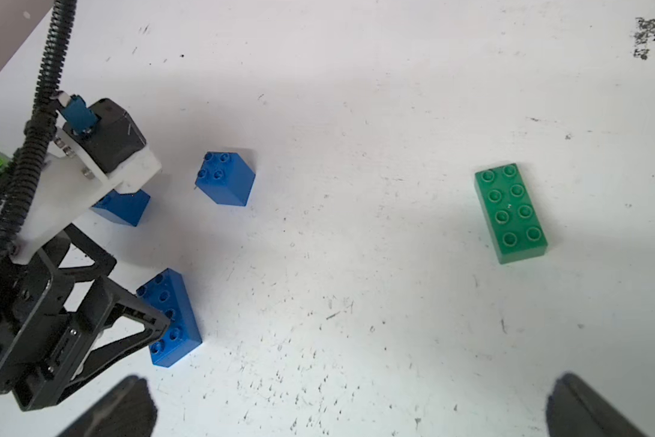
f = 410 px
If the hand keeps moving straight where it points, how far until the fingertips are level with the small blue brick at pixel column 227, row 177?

24.4 cm.

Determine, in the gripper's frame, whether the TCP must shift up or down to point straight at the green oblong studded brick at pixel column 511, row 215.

Down.

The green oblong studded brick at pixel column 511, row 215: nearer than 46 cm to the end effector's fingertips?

Yes.

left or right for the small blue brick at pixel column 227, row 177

Left.

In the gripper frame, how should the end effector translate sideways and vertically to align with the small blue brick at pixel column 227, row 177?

Left 10.8 cm; down 7.7 cm.

